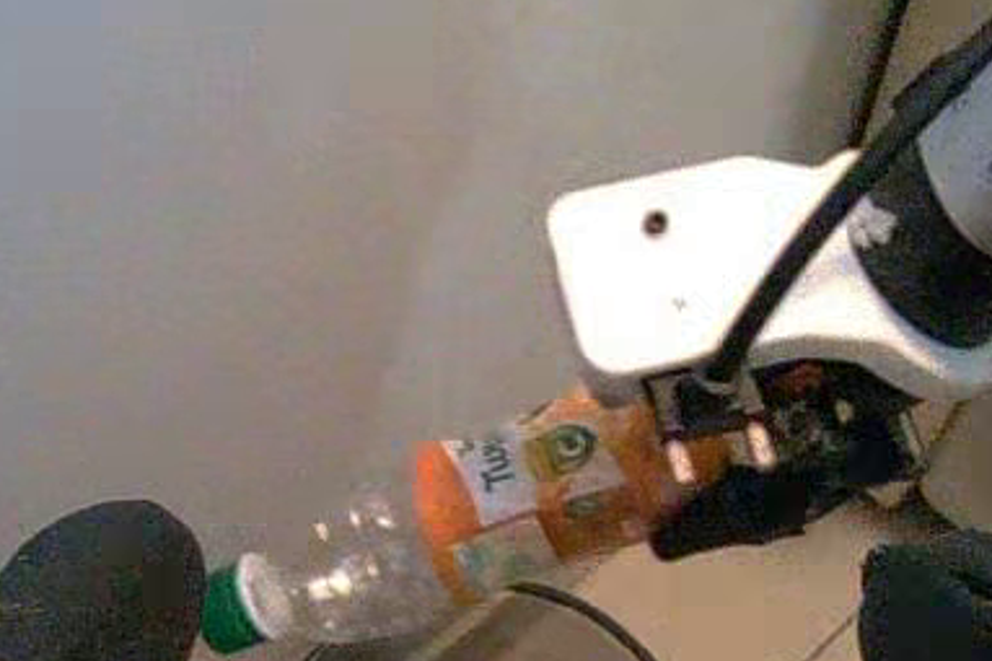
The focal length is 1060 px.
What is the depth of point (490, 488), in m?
0.289
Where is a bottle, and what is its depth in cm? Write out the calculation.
Position in the image: (568, 483)
Endpoints: (426, 445), (486, 594)
Apparent span = √((486 − 426)² + (594 − 445)²) = 161 px
True span ≈ 4.6 cm
Distance = focal length × true span / apparent span = 1060 × 4.6 / 161 = 30.3 cm
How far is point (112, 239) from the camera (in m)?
0.371
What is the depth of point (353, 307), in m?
0.485
